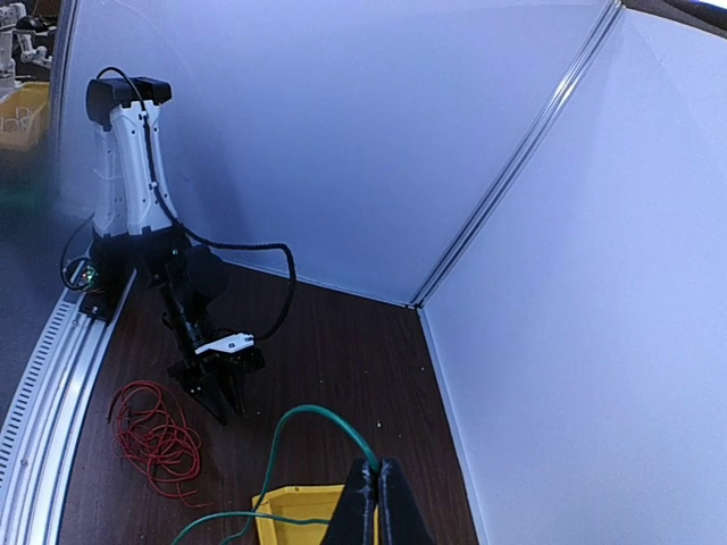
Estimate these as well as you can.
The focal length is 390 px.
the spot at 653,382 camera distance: 43.8 centimetres
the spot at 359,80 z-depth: 68.0 centimetres
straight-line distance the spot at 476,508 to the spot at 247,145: 86.9 centimetres
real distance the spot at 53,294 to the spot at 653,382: 102.2 centimetres
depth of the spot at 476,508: 65.1 centimetres
